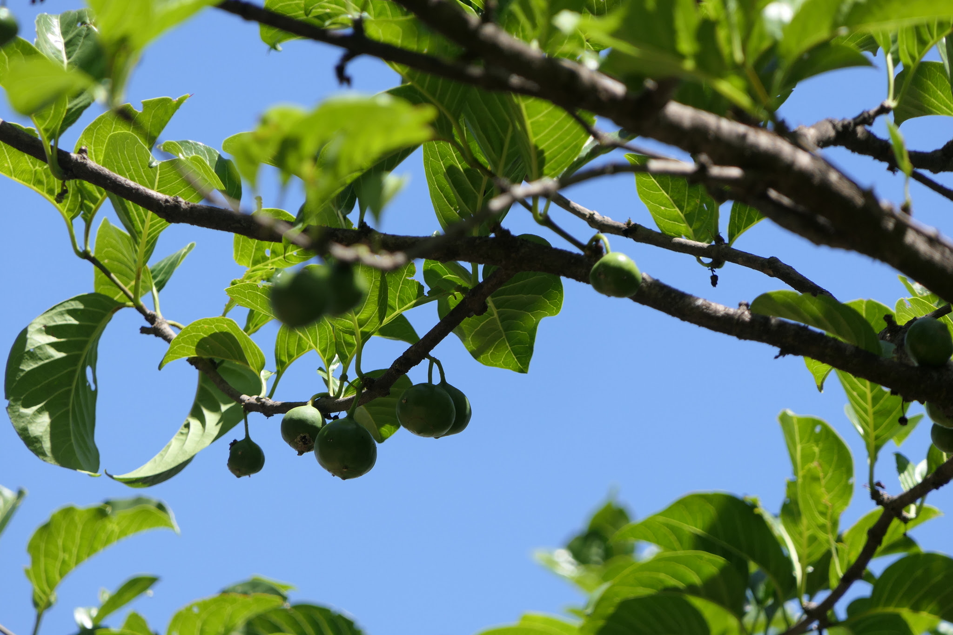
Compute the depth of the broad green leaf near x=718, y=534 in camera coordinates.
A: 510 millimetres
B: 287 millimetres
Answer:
A
